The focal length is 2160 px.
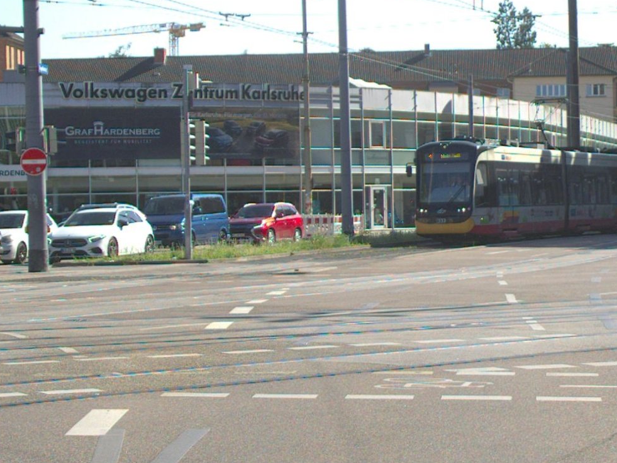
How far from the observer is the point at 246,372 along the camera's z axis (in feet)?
60.6

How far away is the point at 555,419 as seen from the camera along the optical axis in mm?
14812

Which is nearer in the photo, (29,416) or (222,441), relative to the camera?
(222,441)

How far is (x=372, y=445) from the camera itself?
13.4 metres

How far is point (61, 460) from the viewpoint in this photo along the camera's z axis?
41.6ft

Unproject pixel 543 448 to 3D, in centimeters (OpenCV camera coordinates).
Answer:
(145, 133, 1325)

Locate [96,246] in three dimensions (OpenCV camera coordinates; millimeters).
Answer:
(-5478, 396, 55886)

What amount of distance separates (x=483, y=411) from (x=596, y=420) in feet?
2.99

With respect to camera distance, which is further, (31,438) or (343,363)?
(343,363)

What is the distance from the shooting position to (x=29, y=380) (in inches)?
704

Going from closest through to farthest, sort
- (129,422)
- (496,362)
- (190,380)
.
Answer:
(129,422)
(190,380)
(496,362)

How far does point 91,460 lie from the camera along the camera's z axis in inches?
501

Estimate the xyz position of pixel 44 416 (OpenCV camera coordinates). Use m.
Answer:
(-1.83, 1.27, 14.99)

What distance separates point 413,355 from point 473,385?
3194mm

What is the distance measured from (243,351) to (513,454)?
8318 mm

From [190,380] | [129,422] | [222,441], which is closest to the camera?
[222,441]

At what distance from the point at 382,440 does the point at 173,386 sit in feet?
12.7

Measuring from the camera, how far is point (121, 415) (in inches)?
591

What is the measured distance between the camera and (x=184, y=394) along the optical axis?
16533mm

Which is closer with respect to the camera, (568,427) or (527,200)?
(568,427)

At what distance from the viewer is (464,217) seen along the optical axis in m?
70.5

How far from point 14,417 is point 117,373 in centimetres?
360

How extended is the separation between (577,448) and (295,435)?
1.86 m
